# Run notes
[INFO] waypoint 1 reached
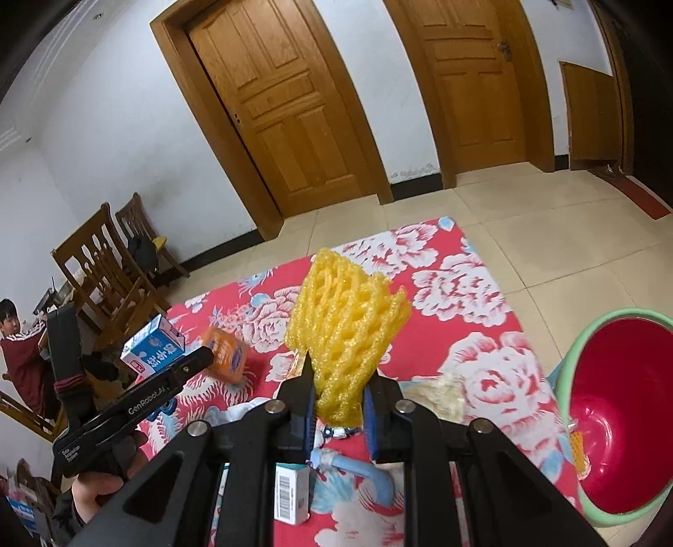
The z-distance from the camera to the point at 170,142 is 1.3 m.
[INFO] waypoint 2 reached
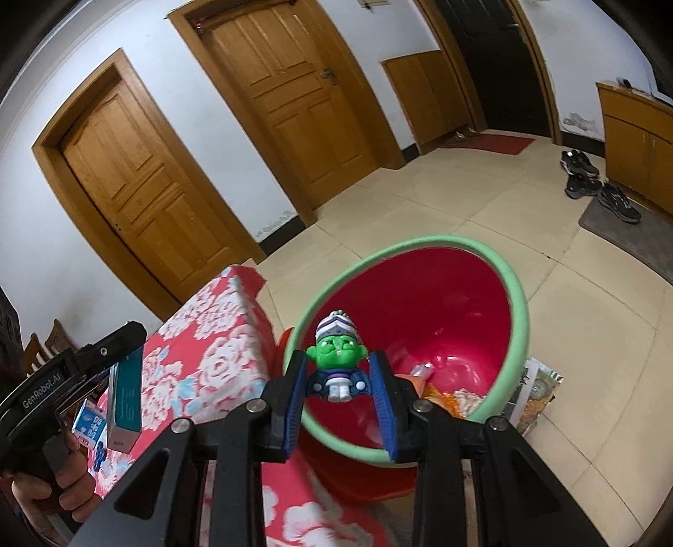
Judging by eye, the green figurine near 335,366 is 0.1 m from the camera.
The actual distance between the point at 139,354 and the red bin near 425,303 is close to 0.3 m.
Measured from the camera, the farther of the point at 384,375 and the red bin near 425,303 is the red bin near 425,303.
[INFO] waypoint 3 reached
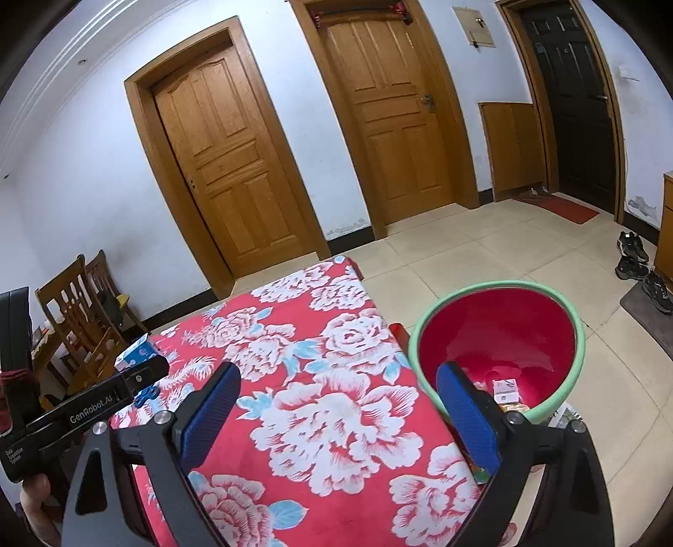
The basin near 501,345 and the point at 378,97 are 2.0 m apart.
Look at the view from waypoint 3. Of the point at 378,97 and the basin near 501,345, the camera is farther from the point at 378,97.
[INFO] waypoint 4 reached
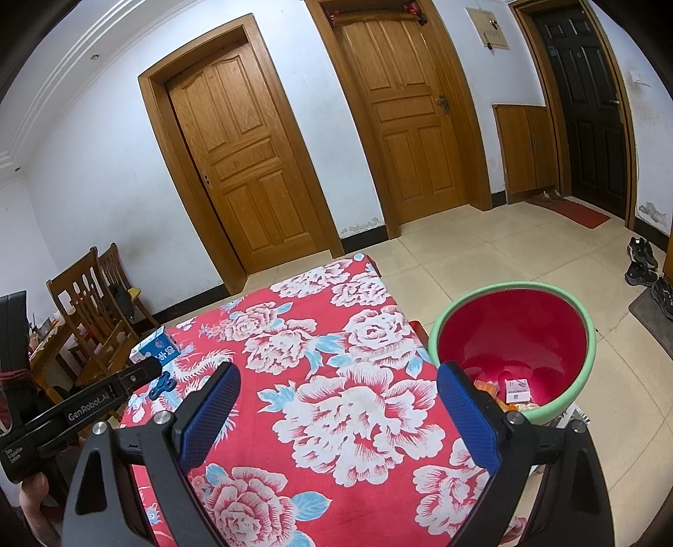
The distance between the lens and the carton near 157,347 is 0.4 m.
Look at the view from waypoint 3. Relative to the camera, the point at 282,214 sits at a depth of 1.9 m.
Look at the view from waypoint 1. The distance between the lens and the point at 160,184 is 1.5 m.
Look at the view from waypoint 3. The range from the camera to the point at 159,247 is 1.7 m.
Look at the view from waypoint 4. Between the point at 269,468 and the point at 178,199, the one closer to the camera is the point at 269,468.
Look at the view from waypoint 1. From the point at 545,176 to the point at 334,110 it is 1.5 m.
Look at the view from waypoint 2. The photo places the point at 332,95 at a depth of 1.6 m.
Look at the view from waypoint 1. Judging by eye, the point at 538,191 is 1.2 m from the camera.
